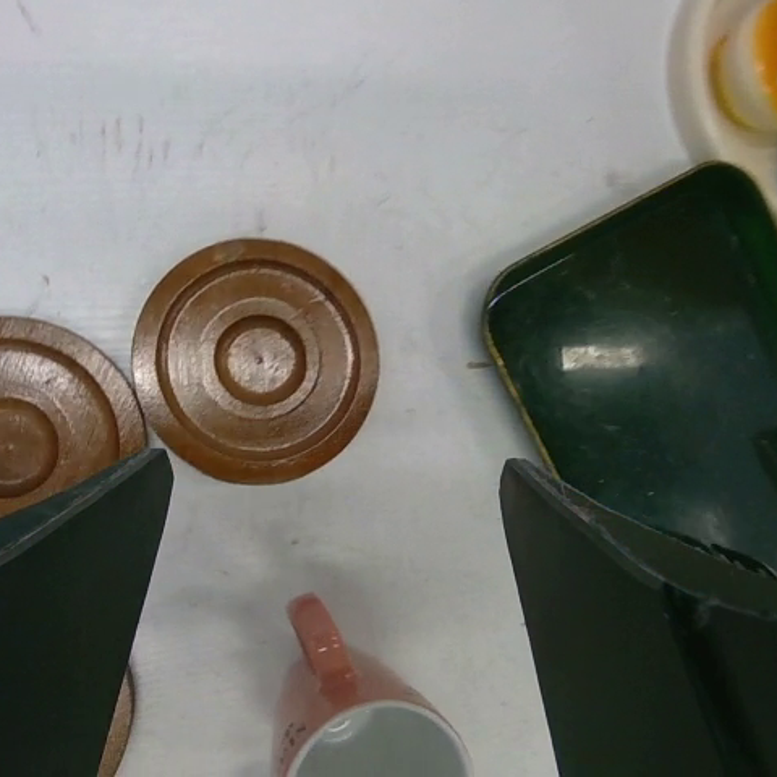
Q: Sideways adjustment for the dark green tray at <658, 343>?
(A) 16.5 cm to the right
(B) 16.5 cm to the left
A: A
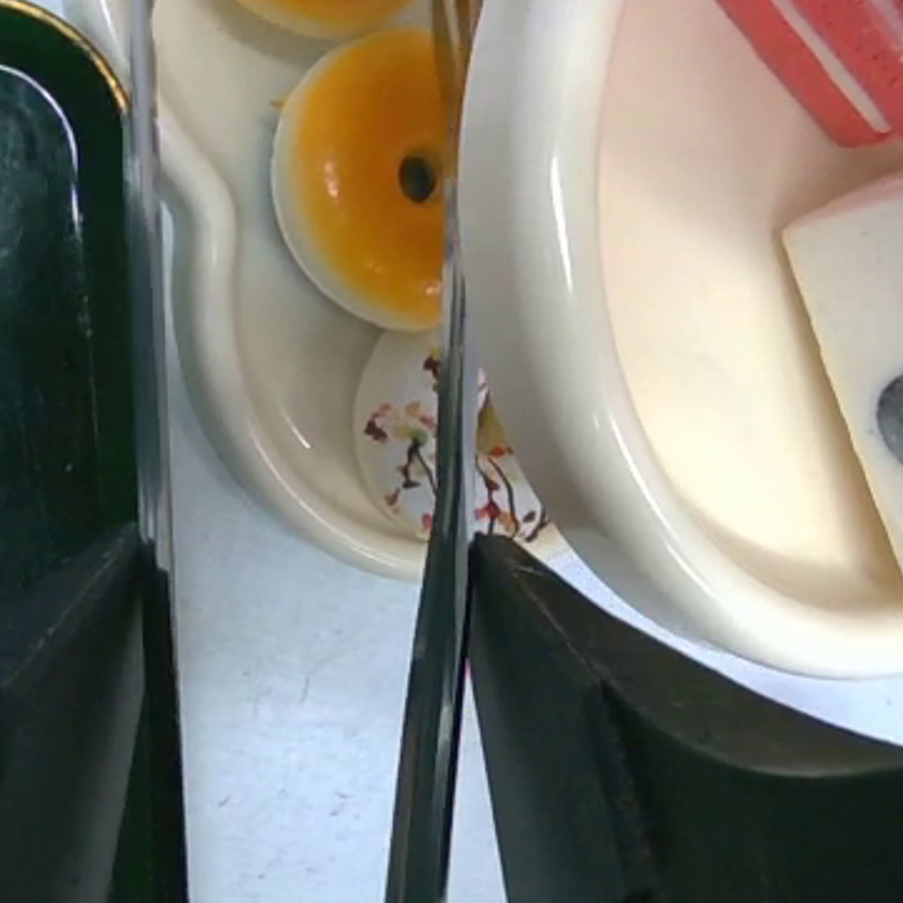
Q: Sideways adjustment for the white sprinkled donut at <396, 401>?
A: 2.0 cm to the right
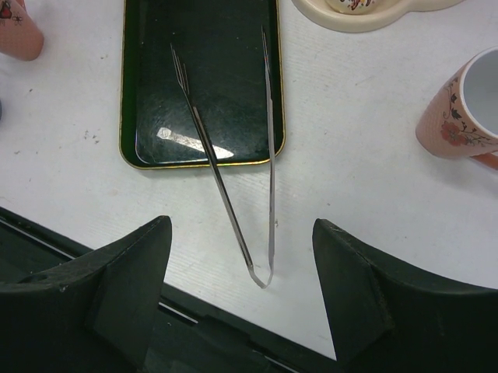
Q: Sideways adjustment for the pink ceramic cup at <457, 127>?
(A) 17.8 cm to the left
(B) 17.8 cm to the right
A: B
